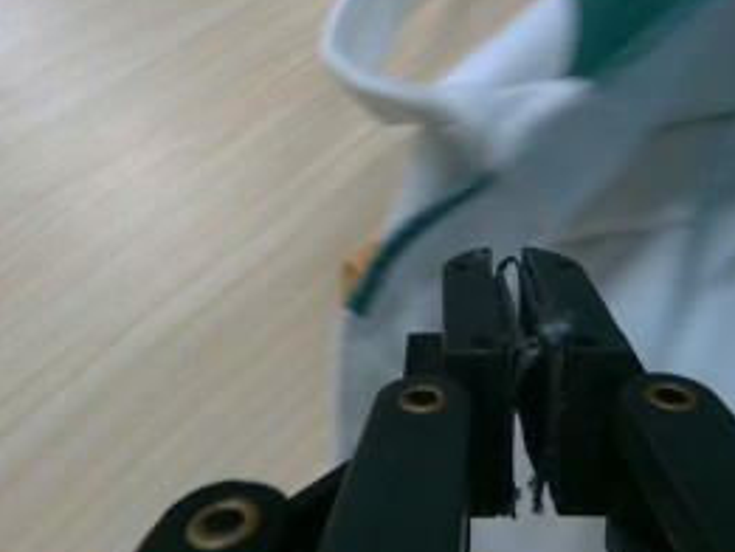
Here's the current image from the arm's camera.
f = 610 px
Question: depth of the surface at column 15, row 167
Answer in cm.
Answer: Approx. 26.8 cm

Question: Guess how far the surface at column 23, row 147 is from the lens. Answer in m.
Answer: Approx. 0.274 m

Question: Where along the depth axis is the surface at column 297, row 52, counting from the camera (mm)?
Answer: Approx. 275 mm

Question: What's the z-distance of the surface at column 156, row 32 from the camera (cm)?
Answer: Approx. 30.2 cm

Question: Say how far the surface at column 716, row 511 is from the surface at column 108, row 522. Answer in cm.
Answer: Approx. 17.0 cm

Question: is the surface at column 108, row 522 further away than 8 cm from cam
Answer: Yes

